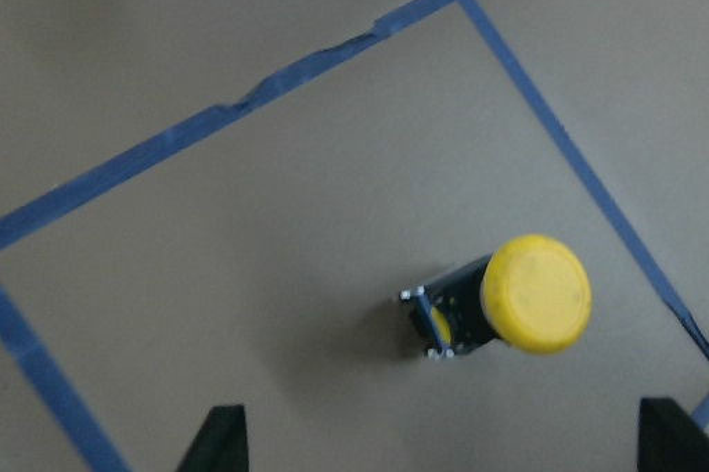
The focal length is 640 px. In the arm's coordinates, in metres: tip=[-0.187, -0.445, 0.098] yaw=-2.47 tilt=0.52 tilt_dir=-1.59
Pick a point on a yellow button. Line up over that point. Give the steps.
Yellow button: at (536, 288)
Where the gripper would land: (337, 401)
Offset right in the image ≈ 0.044 m
Offset up in the image ≈ 0.036 m
Image right, in the arm's axes = (cos(yaw), sin(yaw)) = (cos(-2.47), sin(-2.47)) = (-0.783, -0.622)
Image up, in the arm's axes = (-sin(yaw), cos(yaw)) = (0.622, -0.783)
Move = offset right * image right + offset up * image up = 0.044 * (-0.783, -0.622) + 0.036 * (0.622, -0.783) = (-0.012, -0.056) m
New position = tip + move = (-0.187, -0.445) + (-0.012, -0.056) = (-0.199, -0.501) m
Distance to move = sqrt((-0.012)^2 + (-0.056)^2) = 0.057 m
Already lined up (within 0.02 m)? 0.057 >= 0.02, so no
